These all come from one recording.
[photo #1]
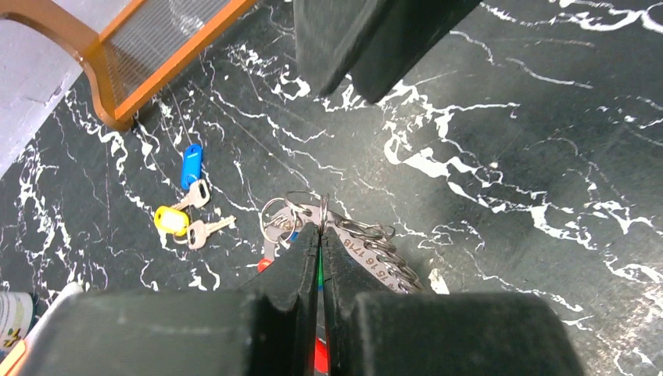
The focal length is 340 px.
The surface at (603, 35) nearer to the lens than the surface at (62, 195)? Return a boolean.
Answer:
true
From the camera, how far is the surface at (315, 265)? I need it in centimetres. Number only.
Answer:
10.1
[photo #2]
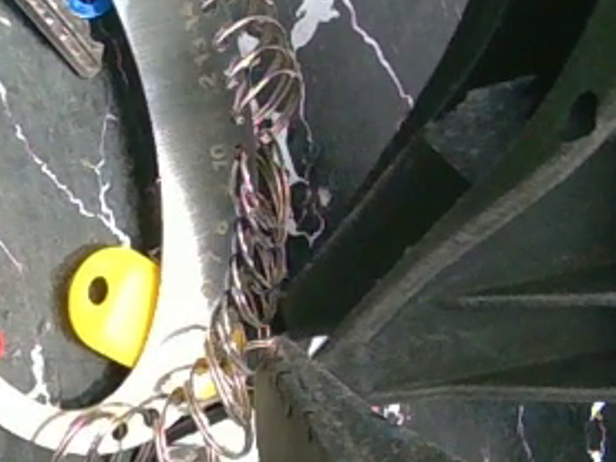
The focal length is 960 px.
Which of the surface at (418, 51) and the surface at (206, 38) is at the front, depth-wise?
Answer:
surface at (206, 38)
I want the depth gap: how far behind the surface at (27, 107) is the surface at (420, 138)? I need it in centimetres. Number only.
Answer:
3.4
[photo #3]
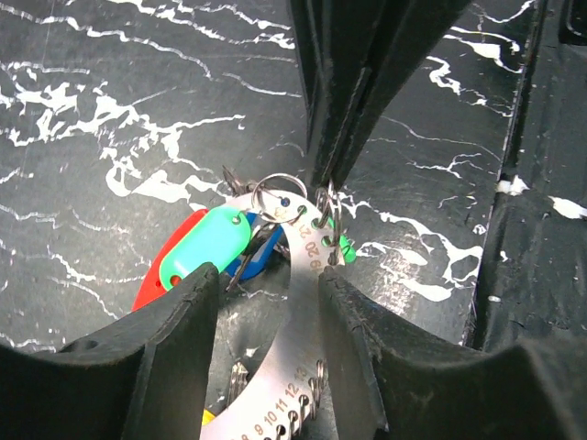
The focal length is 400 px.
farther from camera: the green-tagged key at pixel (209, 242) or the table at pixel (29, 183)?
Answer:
table
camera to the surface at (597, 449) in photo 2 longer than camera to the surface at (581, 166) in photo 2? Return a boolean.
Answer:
true
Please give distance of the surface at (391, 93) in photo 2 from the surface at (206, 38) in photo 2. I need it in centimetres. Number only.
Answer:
7.6
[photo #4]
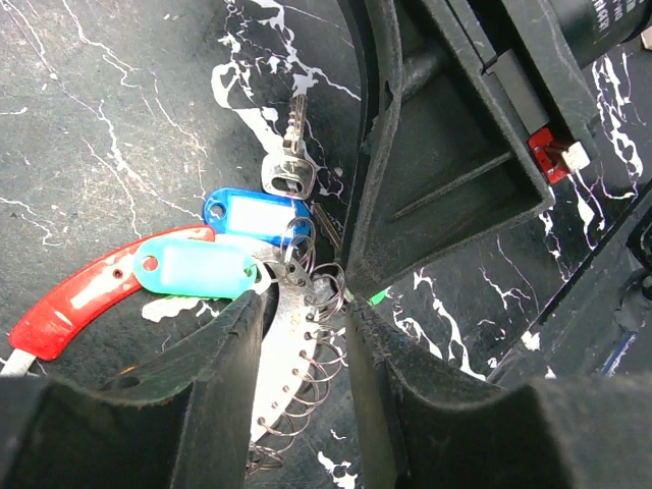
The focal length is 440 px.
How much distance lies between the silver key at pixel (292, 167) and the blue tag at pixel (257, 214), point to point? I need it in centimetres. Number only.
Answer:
3.1
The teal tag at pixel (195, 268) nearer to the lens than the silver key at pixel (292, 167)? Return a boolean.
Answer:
true
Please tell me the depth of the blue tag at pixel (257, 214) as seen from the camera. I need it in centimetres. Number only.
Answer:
19.4
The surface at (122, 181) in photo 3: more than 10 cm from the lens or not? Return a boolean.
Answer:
true
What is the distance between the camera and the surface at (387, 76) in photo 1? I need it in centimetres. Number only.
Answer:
12.3
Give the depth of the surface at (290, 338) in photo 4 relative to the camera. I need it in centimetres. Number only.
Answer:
19.4
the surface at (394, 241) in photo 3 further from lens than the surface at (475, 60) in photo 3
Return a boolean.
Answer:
false
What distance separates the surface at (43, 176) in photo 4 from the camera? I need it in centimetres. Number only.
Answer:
15.9
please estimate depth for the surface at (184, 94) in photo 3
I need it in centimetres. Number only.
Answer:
25.3
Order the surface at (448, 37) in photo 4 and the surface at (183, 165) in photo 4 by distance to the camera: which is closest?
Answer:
surface at (448, 37) in photo 4
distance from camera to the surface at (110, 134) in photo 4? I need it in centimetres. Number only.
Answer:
17.2
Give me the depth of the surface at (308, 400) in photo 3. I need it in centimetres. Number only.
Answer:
14.7
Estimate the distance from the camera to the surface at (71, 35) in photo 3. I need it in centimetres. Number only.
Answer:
26.8
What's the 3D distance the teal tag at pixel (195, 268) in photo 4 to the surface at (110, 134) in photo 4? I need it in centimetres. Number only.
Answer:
6.3
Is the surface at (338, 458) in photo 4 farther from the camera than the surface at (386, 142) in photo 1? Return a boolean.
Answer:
false
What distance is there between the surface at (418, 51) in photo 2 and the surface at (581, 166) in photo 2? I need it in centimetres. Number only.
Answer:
9.9
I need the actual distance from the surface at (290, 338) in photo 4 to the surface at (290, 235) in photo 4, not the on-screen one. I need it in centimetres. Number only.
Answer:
4.6
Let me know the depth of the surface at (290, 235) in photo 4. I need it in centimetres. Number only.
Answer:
20.0
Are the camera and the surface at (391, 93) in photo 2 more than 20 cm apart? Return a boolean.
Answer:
true
